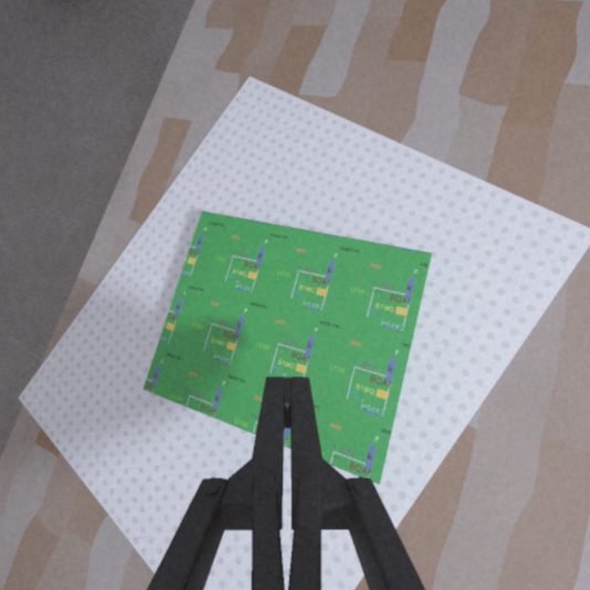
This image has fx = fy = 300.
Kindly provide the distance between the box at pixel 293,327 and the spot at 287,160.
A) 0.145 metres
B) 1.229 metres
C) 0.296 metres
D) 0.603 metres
A
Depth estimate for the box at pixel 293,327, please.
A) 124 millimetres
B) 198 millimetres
B
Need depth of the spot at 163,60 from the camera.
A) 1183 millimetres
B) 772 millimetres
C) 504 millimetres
A
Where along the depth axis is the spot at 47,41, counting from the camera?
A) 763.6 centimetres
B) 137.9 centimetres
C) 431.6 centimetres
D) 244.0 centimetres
B
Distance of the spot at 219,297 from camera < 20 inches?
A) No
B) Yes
B
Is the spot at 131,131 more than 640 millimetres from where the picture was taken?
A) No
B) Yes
B
